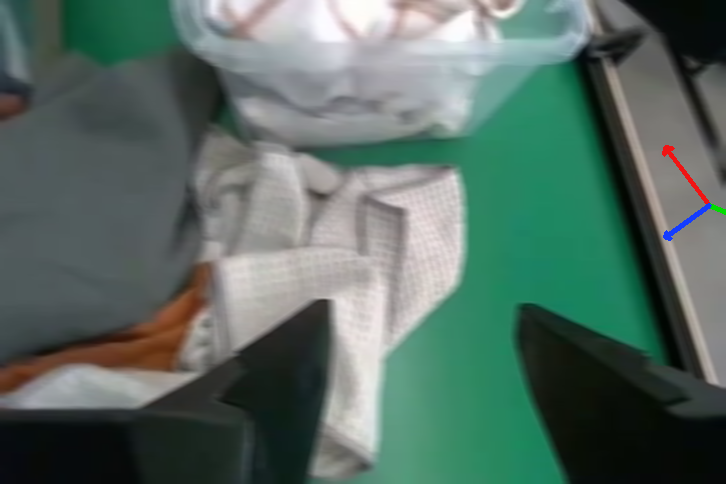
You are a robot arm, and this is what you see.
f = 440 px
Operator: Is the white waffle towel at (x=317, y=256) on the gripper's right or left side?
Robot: left
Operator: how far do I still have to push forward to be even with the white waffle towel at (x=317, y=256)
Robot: about 19.7 centimetres
